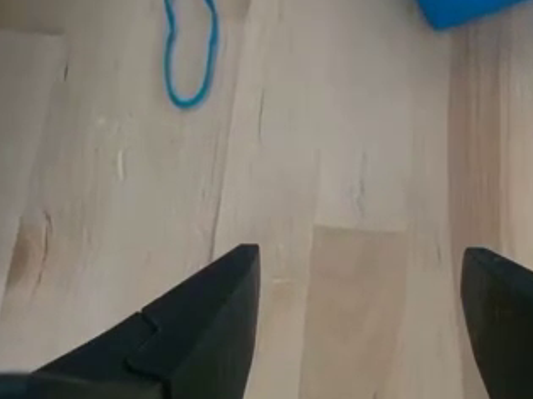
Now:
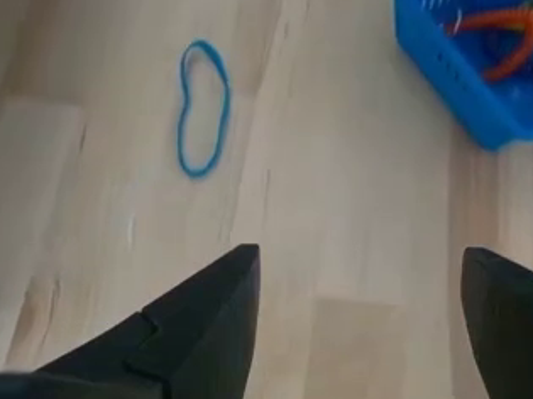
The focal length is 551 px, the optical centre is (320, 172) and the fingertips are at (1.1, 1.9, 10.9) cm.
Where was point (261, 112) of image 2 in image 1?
[250, 38]
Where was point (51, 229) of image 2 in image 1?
[40, 161]
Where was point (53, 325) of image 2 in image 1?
[48, 261]
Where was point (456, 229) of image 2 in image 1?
[456, 151]
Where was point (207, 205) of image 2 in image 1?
[199, 136]
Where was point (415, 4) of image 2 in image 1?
out of view
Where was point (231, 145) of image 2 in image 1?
[221, 72]
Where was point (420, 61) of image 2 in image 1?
out of view
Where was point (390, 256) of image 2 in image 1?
[388, 180]
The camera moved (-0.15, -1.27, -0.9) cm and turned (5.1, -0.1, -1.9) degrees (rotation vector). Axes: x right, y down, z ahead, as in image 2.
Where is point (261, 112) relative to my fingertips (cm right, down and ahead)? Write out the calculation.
Same point in image 1: (250, 38)
Lens distortion: small
Corrected for the turn = (250, 38) rotated by (-5.1, 0.1, 1.9) degrees = (256, 87)
Parallax in y = 87 − 112 = -25 px
Pixels from centre = 87 − 172 = -85 px
Depth = (focal length × move down − pixels from centre × move ahead) / parallax = (551 × (-1.27) − (-85) × (-0.9)) / (-25) = (-699.77 − 76.5) / (-25) = -776.27 / (-25) = 31.1 cm
Right of the camera = (x − centre x) × depth / focal length = (261 − 320) × 31.1 / 551 = -3.3 cm
Down from the camera = (y − centre y) × depth / focal length = (112 − 172) × 31.1 / 551 = -3.4 cm
Offset = (right, down, depth) − fingertips = (-3.3, -3.4, 31.1) − (1.1, 1.9, 10.9) = (-4.4, -5.3, 20.2) cm
Would the fingertips close on that exact spot? no
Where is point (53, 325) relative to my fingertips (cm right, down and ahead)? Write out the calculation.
Same point in image 1: (48, 261)
Lens distortion: small
Corrected for the turn = (48, 261) rotated by (-5.1, 0.1, 1.9) degrees = (41, 303)
Parallax in y = 303 − 325 = -22 px
Pixels from centre = 303 − 172 = 131 px
Depth = (focal length × move down − pixels from centre × move ahead) / parallax = (551 × (-1.27) − 131 × (-0.9)) / (-22) = (-699.77 − (-117.9)) / (-22) = -581.87 / (-22) = 26.4 cm
Right of the camera ≈ -13.0 cm
Down from the camera ≈ 7.4 cm
Offset = (right, down, depth) − fingertips = (-13.0, 7.4, 26.4) − (1.1, 1.9, 10.9) = (-14.1, 5.5, 15.5) cm
Would the fingertips close on that exact spot? no
